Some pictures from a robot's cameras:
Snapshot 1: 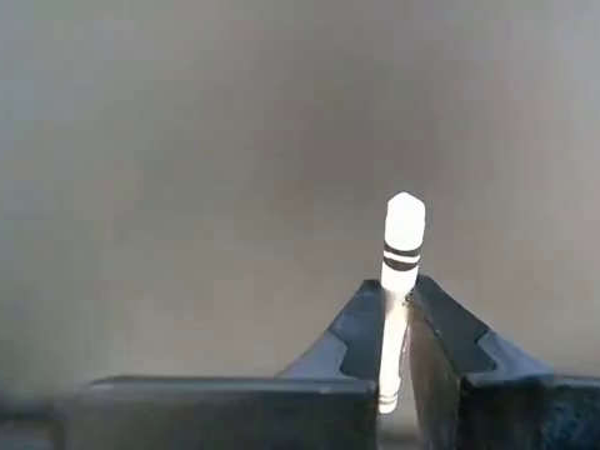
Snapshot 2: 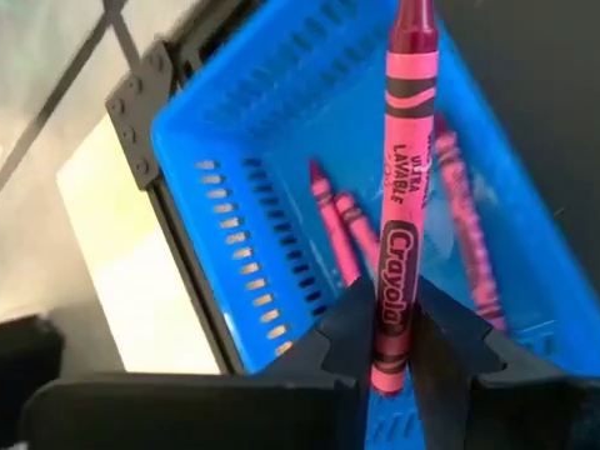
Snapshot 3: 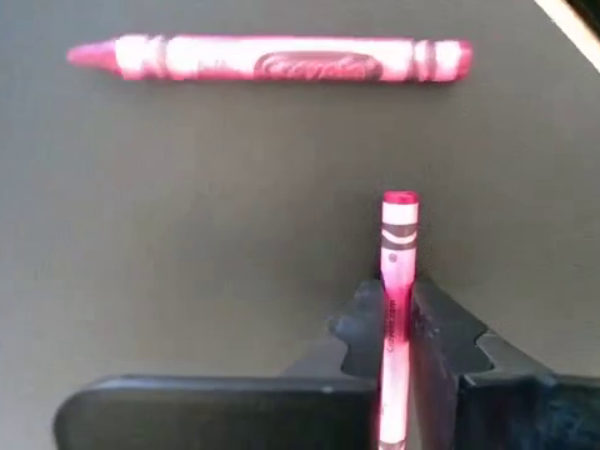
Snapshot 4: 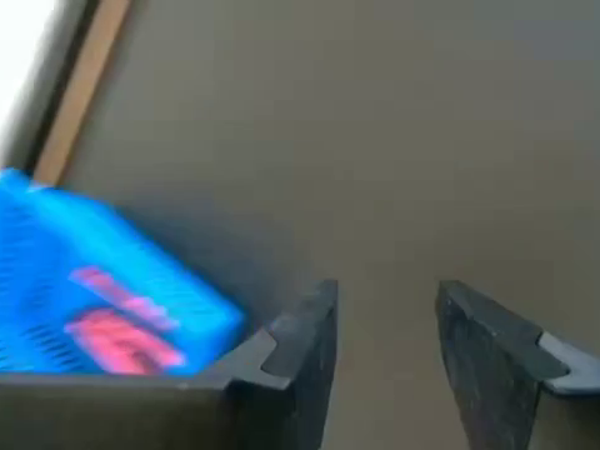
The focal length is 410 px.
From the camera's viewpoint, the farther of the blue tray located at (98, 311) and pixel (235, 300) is the blue tray located at (98, 311).
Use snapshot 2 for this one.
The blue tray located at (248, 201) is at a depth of 18.7 cm.
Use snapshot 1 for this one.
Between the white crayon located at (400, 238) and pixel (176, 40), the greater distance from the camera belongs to pixel (176, 40).
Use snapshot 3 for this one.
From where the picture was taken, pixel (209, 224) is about 10.8 cm away.
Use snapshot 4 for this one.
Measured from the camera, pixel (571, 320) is 15.6 cm away.
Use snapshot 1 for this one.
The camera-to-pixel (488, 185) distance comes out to 13.2 cm.
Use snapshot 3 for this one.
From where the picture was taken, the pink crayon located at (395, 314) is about 8.1 cm away.
